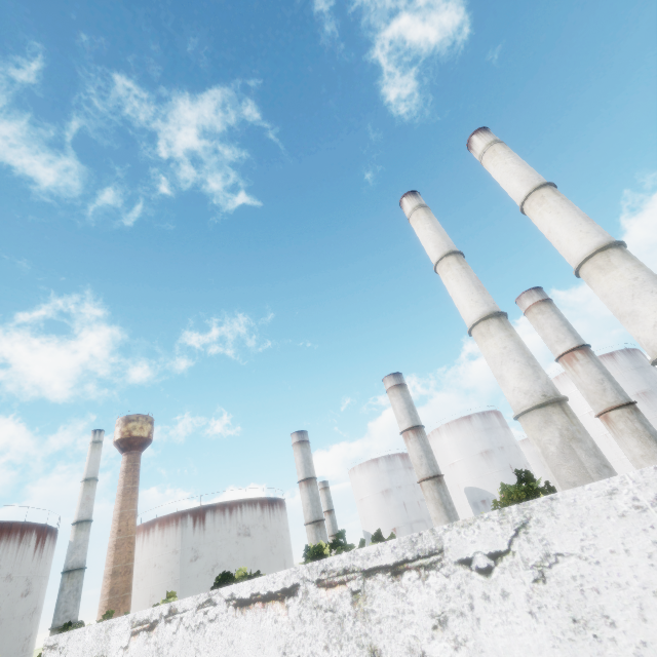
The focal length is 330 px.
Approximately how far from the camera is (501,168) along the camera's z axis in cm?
2412

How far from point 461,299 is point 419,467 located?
58.5 meters

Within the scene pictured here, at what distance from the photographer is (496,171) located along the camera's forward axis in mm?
24609

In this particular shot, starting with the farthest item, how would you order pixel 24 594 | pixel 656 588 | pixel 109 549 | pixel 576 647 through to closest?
pixel 24 594 → pixel 109 549 → pixel 576 647 → pixel 656 588

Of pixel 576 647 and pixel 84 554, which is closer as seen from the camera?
pixel 576 647

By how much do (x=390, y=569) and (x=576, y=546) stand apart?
3.85ft

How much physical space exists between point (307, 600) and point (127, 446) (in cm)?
8112

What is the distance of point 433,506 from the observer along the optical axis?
219ft

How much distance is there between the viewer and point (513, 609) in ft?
5.84

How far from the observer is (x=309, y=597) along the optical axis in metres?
2.66

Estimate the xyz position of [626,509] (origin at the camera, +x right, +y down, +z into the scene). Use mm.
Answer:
(1451, 882, 1599)

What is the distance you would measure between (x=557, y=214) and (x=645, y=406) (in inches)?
3391

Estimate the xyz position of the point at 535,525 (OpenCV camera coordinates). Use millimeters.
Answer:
(1146, 1089, 1819)

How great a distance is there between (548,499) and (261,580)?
264cm

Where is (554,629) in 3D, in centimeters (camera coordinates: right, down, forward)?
(114, 151, 165)

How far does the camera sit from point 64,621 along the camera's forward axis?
67.3 m

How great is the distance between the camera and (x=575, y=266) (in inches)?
757

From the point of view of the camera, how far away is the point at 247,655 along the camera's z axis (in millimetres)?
2922

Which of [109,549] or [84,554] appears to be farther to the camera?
[84,554]

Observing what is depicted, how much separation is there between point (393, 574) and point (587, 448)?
19351 millimetres

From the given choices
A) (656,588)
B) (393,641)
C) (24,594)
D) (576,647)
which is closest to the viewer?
(656,588)

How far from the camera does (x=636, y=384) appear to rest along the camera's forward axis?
3132 inches

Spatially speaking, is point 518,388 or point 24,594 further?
point 24,594
